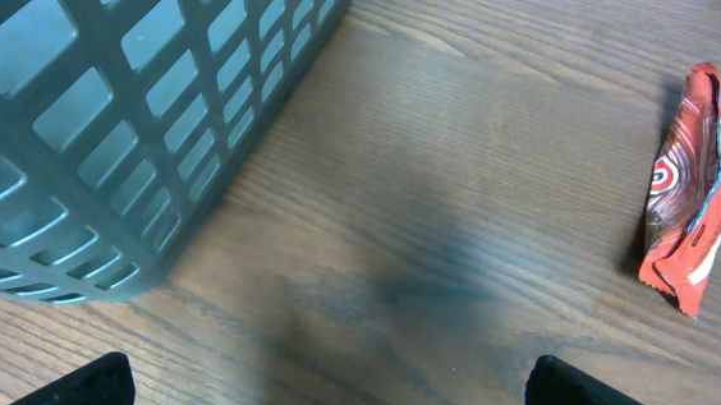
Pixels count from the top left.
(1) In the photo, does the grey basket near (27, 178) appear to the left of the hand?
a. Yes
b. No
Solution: a
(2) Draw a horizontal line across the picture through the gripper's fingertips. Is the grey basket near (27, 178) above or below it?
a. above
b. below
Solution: a
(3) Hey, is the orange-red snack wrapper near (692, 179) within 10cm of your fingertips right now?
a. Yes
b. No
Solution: b
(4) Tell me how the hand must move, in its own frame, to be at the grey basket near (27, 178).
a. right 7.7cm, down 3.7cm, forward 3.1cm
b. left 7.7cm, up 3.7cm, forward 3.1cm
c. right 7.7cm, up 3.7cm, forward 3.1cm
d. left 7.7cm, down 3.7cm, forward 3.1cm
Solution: b
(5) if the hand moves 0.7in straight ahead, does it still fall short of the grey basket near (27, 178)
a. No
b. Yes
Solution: b
